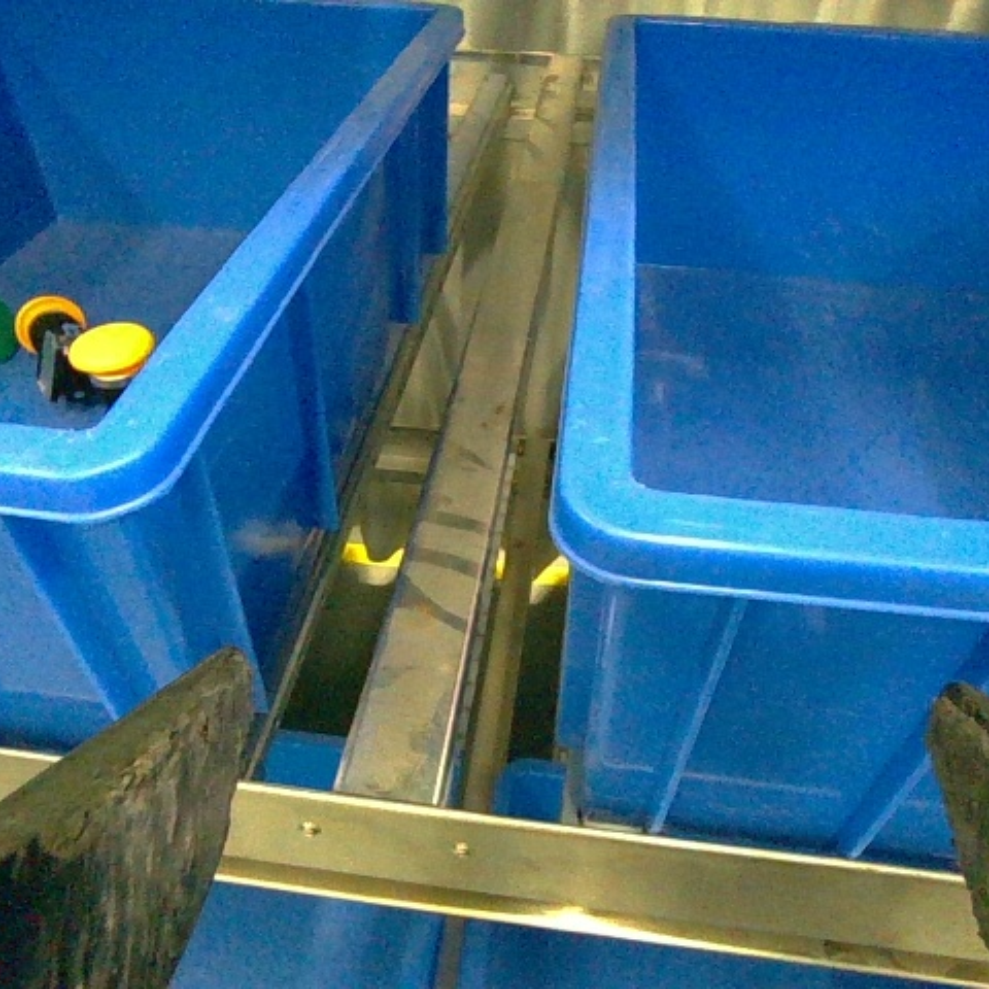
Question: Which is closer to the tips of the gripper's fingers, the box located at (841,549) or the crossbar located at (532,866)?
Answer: box

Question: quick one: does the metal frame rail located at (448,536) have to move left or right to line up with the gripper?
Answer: right

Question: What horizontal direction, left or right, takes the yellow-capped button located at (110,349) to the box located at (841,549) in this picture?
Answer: right

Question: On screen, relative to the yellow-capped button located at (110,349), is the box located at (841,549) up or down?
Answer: down

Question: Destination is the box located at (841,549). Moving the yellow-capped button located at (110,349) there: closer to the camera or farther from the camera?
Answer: closer

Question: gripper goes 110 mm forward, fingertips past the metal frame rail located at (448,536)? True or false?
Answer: False

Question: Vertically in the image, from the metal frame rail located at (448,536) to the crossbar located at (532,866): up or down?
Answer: down

